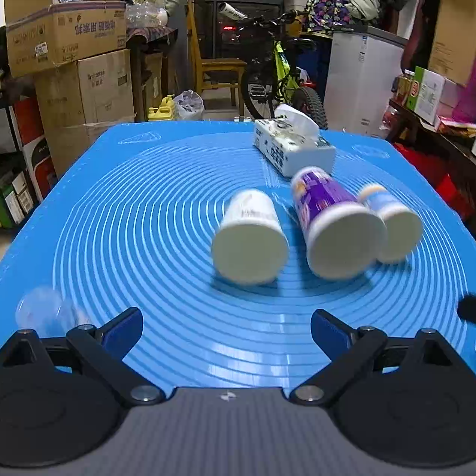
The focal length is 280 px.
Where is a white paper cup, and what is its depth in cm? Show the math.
Pixel: (249, 245)
Endpoints: (220, 224), (287, 255)
Size in pixels = sqrt((287 - 220)^2 + (255 - 224)^2) = 74 px
Physical size: about 6.1 cm
Depth = focal length * physical size / size in pixels = 280 * 6.1 / 74 = 23.1 cm
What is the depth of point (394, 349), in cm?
8.2
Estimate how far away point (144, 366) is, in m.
0.192
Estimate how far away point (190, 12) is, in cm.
140.0
